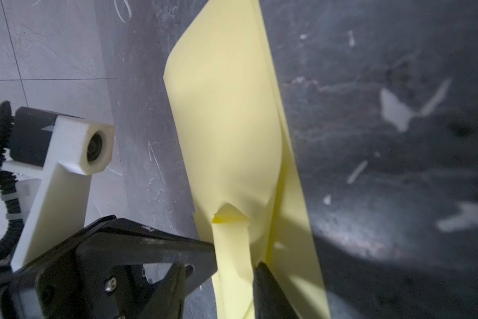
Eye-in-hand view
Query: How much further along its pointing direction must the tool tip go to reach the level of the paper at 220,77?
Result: 1.7in
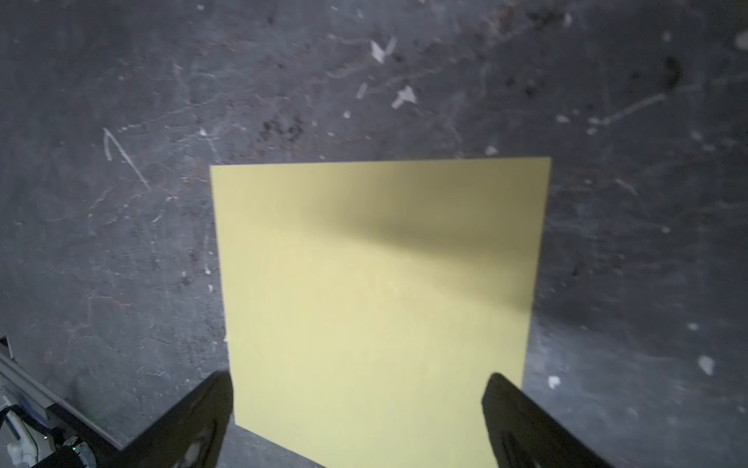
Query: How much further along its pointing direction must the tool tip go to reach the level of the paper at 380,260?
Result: 2.4in
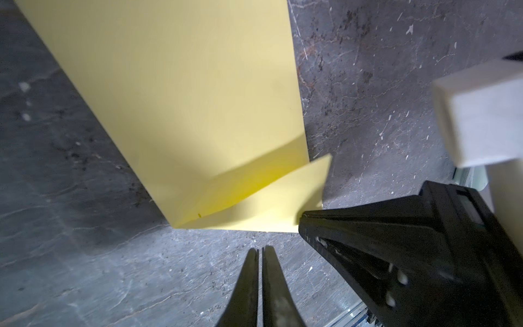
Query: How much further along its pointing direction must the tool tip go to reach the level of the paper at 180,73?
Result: 1.2in
